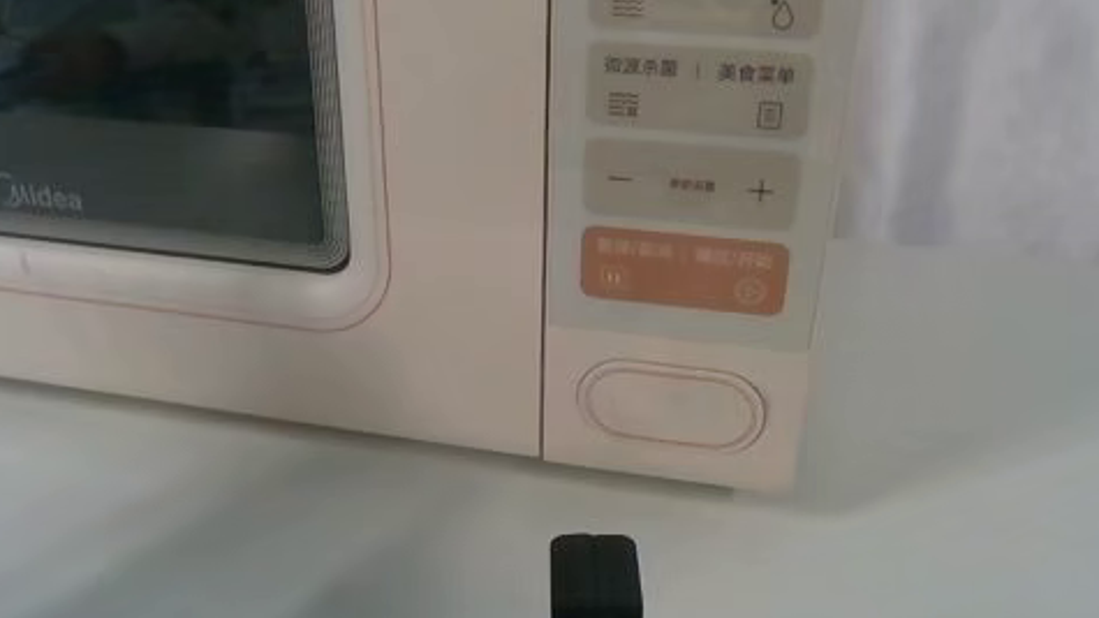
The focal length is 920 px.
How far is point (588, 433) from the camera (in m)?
0.287
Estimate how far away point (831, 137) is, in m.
0.234
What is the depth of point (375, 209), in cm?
27.3
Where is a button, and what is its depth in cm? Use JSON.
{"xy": [648, 401], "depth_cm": 27.7}
